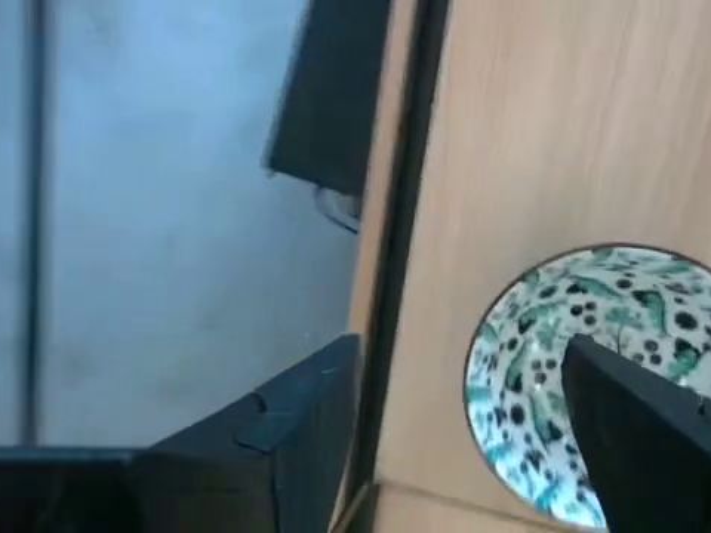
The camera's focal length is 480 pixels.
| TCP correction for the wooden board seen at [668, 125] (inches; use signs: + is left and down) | [-4.5, -1.7] |
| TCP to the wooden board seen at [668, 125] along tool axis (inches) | 6.1 |
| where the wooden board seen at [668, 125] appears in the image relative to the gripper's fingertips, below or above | above |
